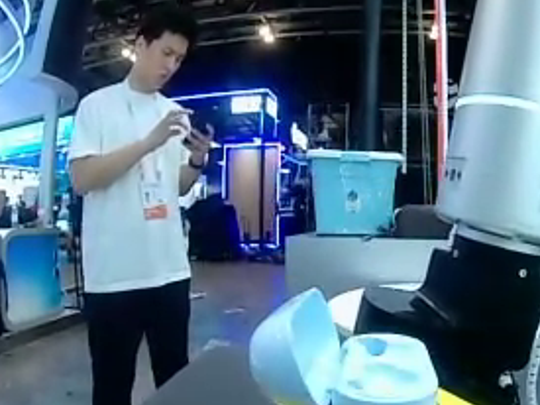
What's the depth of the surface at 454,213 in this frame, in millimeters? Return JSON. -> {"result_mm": 218}
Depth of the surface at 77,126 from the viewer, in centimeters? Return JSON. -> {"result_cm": 112.3}
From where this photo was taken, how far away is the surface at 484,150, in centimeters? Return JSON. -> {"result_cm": 20.3}
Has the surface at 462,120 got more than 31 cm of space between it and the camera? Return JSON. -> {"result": false}
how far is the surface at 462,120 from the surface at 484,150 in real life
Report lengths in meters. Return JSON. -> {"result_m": 0.027}
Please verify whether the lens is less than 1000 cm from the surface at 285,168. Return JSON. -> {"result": true}
